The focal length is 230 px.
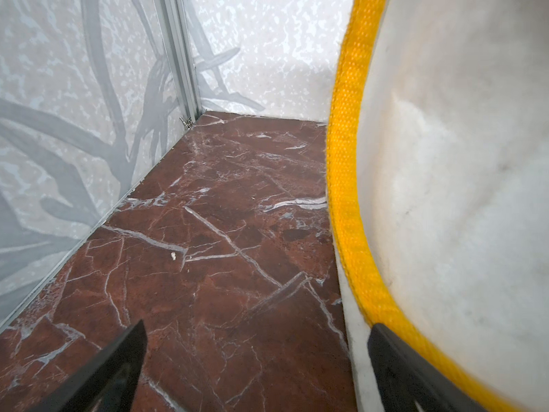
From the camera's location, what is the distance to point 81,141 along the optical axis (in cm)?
26.4

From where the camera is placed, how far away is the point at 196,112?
0.45 meters

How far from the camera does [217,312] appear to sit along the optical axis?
18.2 centimetres

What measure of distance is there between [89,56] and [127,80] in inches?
2.27

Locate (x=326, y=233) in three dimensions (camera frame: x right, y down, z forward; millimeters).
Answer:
(51, 27, 240)

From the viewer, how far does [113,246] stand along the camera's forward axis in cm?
22.0

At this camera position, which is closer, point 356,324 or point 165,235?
point 356,324

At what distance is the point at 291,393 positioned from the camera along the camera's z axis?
15.1 cm

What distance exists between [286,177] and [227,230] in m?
0.11

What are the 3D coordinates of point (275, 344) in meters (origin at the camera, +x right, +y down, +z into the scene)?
(0.000, 0.095, 0.169)

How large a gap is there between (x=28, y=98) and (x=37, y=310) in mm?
189

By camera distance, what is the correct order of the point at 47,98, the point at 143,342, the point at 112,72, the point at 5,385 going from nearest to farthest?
1. the point at 143,342
2. the point at 5,385
3. the point at 47,98
4. the point at 112,72

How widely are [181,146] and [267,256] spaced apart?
0.741ft

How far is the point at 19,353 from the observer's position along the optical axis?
6.11 inches

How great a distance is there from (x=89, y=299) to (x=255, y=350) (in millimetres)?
147

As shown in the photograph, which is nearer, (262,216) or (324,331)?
(324,331)

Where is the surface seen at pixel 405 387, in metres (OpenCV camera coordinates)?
(0.040, 0.053, 0.075)

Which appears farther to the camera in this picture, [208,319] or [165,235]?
[165,235]

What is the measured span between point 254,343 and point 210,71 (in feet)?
1.39

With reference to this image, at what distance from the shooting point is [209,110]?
1.396 ft

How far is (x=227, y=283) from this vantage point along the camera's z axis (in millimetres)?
199

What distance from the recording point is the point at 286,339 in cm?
17.2

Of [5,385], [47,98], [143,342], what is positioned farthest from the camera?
[47,98]
